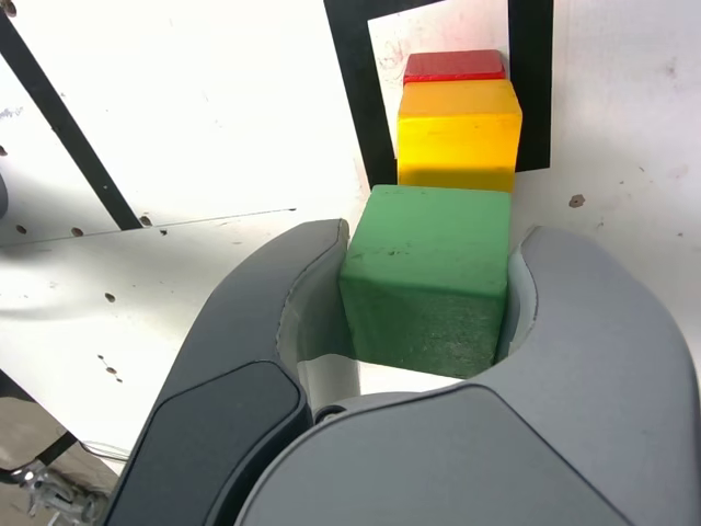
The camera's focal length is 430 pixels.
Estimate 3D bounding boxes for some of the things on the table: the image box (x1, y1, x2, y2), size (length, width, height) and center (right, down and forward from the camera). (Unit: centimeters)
red block: [403, 50, 506, 84], [3.9, 0.4, 4.1], [4.4, -8.7, 18.3] cm

